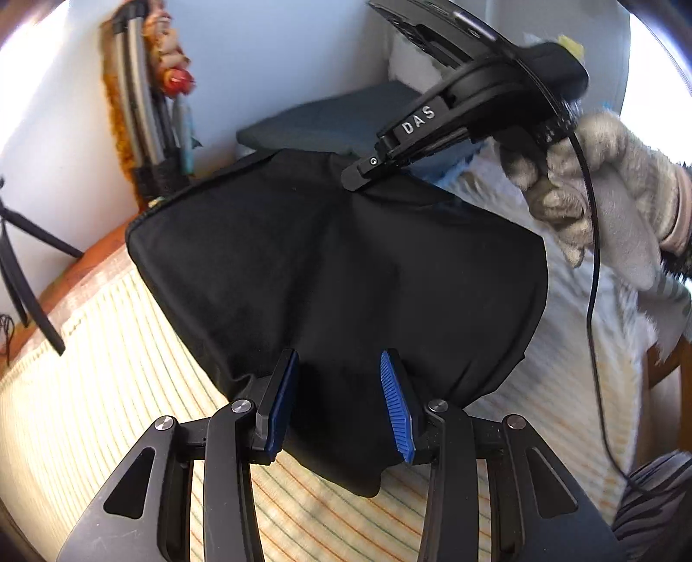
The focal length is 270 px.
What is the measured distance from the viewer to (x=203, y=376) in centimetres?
14.5

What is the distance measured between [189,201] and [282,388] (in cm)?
18.5

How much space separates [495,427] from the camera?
65 millimetres

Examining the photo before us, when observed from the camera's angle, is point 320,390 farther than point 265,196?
No

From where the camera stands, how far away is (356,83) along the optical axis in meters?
0.491

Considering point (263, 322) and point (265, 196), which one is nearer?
point (263, 322)

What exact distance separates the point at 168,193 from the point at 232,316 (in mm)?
243

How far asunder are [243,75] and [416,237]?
39.4 centimetres

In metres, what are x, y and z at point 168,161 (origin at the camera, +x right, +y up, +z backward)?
(-0.208, 0.150, -0.243)

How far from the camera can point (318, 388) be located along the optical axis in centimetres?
12.0

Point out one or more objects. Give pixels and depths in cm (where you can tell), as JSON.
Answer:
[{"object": "yellow striped bed cover", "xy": [87, 368]}, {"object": "black pants", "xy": [346, 268], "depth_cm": 15.7}]

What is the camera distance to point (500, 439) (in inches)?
2.32

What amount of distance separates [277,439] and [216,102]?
439mm

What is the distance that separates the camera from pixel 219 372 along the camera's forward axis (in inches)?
4.83

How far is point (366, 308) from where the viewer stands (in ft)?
0.474

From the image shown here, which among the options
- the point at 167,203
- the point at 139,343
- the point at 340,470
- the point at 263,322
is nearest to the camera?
the point at 340,470

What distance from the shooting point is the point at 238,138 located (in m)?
0.327

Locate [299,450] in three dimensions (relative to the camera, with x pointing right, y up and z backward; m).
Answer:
(-0.020, -0.077, -0.107)
